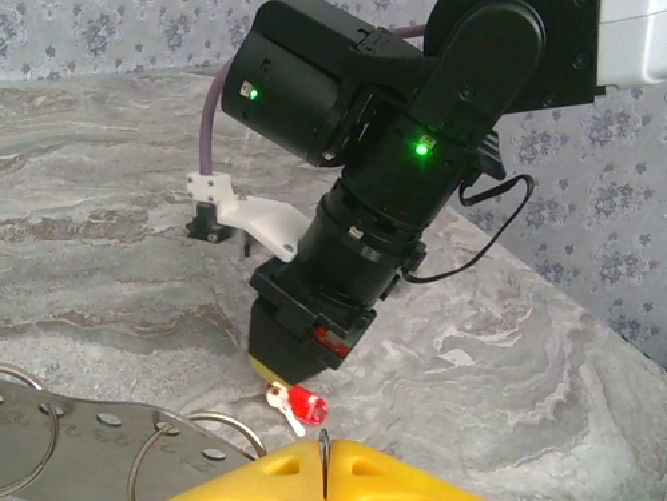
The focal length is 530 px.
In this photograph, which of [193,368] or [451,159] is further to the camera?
[193,368]

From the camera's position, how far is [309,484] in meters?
0.072

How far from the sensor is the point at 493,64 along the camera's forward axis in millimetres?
215

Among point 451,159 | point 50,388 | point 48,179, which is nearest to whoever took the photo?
point 451,159

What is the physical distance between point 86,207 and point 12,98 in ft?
0.578

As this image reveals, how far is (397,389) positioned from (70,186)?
1.088ft

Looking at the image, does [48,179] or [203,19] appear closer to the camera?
[48,179]

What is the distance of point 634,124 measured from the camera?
618 millimetres

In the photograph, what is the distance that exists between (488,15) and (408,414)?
11.63 inches

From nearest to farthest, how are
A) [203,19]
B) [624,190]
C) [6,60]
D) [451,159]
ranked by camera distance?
[451,159]
[6,60]
[624,190]
[203,19]

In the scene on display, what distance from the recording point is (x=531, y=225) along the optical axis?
0.719 metres

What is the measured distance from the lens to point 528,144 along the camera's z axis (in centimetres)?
69.5

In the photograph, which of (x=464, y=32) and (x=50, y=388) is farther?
(x=50, y=388)

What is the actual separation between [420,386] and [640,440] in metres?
0.229

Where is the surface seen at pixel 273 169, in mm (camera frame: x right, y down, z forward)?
(-69, -92, 601)

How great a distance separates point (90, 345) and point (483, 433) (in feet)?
1.006

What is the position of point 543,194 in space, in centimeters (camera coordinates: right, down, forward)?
(27.4, -7.3, 69.9)

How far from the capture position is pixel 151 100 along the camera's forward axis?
61.4 centimetres

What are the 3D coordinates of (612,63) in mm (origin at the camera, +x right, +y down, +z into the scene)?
(108, -72, 209)

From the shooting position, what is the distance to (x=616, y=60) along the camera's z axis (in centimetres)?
20.8

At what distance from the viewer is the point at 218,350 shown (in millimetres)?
384

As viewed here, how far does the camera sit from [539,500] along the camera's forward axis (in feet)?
1.281

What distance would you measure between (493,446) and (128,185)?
393 millimetres
